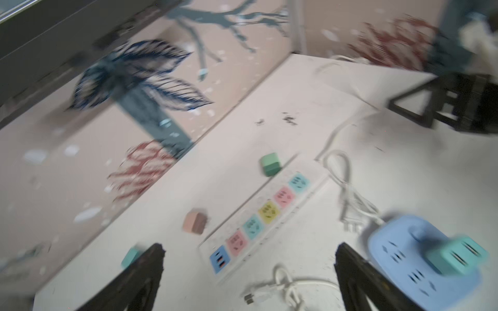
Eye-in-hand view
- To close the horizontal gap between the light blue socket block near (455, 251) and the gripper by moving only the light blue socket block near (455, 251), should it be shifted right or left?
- left
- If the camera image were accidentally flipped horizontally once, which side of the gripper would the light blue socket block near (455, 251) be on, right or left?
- left
